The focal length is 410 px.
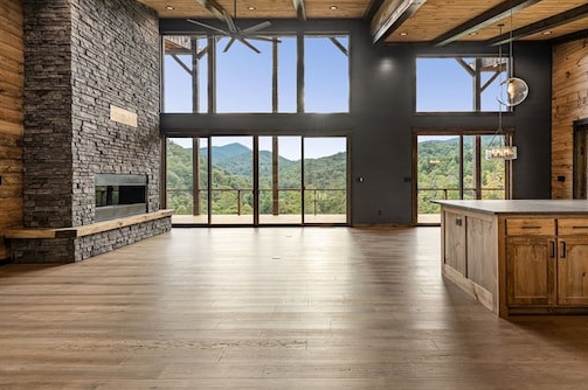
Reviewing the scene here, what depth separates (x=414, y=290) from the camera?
4149 mm

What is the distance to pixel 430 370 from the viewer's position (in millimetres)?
2463

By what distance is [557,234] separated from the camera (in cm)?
336

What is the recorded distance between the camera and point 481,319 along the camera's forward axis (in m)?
3.30

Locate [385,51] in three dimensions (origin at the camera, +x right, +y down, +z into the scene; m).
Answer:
(2.05, -3.22, 8.99)

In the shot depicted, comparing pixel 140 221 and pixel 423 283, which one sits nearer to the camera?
pixel 423 283

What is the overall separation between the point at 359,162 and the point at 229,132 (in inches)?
119

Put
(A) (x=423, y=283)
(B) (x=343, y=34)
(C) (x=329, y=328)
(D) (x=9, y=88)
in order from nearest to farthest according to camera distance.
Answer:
(C) (x=329, y=328) < (A) (x=423, y=283) < (D) (x=9, y=88) < (B) (x=343, y=34)

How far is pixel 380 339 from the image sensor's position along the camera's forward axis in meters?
2.94

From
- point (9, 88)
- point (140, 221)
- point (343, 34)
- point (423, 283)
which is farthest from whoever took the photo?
point (343, 34)

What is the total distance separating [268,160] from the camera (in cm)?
949

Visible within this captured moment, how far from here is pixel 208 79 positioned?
9.35 metres

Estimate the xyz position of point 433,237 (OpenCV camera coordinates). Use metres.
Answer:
(2.59, 0.79, 7.55)

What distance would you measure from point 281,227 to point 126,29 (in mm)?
4945

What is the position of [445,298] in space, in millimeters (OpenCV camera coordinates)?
(1440, 975, 3855)

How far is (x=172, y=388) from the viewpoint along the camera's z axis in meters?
2.35

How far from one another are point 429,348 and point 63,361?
7.77ft

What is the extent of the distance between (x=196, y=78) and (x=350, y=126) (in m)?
3.68

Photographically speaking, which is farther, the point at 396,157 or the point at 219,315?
the point at 396,157

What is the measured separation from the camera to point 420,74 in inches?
358

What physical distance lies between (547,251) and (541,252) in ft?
0.16

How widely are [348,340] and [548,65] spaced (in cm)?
893
